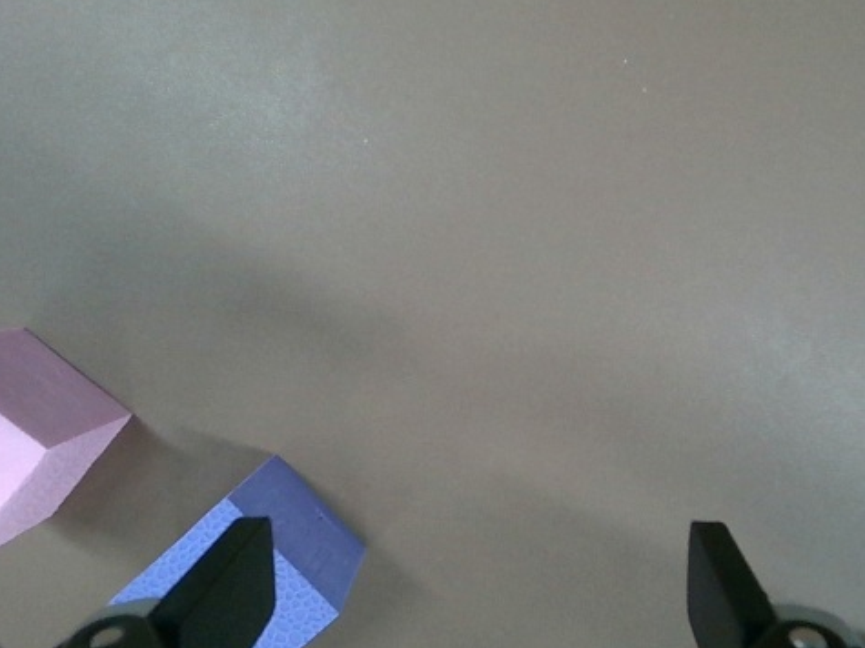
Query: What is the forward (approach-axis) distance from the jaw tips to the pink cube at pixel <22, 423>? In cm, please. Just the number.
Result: 8.4
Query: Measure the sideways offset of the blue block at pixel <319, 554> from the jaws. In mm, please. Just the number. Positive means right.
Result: -71
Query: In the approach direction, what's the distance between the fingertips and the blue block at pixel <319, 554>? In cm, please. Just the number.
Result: 11.0
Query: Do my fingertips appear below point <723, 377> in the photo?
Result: yes
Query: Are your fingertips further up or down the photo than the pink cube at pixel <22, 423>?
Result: down
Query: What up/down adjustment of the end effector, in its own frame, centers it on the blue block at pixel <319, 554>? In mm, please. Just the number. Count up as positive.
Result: -51
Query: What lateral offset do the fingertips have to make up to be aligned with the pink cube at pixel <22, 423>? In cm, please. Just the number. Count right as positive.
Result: -16.7
